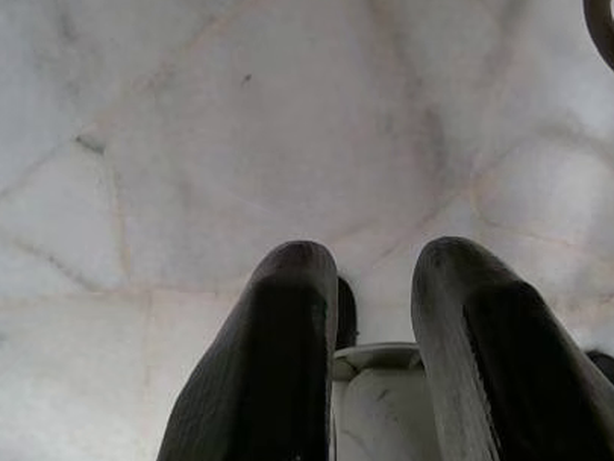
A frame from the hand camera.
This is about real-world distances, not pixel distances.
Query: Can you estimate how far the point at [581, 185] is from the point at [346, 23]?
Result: 31.9 centimetres
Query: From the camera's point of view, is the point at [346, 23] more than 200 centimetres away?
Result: no
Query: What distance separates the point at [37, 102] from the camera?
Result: 66.6 centimetres
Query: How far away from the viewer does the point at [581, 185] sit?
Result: 67.7 centimetres
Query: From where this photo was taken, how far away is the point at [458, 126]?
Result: 67.4 centimetres
